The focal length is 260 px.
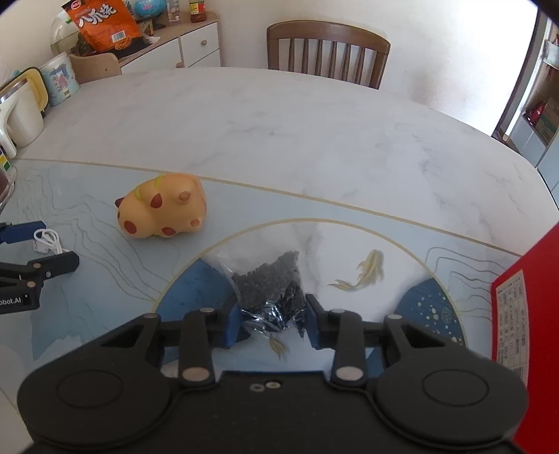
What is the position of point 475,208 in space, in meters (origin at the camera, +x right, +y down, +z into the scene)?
(0.233, -0.036, 0.233)

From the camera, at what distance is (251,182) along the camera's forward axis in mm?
241

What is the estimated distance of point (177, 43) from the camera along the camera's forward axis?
62.4 cm

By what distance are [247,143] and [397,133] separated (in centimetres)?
19.9

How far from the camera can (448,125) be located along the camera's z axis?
0.33 metres

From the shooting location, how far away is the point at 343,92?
35.9 centimetres

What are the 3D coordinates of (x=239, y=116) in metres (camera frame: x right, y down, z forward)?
(-0.044, -0.160, 0.310)

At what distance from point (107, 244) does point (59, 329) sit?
9.1cm

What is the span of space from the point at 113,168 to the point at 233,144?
149 millimetres

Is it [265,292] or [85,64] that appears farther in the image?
[85,64]

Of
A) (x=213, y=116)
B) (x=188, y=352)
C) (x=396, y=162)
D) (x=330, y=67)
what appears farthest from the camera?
(x=330, y=67)

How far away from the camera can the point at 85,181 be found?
250mm

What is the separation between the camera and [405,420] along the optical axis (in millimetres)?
37

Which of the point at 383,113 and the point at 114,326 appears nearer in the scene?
the point at 114,326

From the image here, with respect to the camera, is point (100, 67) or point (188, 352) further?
point (100, 67)

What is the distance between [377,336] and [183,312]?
13.5 centimetres

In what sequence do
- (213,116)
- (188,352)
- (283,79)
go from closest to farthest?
(188,352)
(213,116)
(283,79)

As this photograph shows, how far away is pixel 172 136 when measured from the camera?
0.943 ft

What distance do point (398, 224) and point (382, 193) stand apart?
3.8 centimetres

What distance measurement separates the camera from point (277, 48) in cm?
75.3

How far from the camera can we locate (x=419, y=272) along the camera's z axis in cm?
19.0

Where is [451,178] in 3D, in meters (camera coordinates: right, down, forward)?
(0.217, -0.074, 0.257)

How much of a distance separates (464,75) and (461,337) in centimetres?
109.1
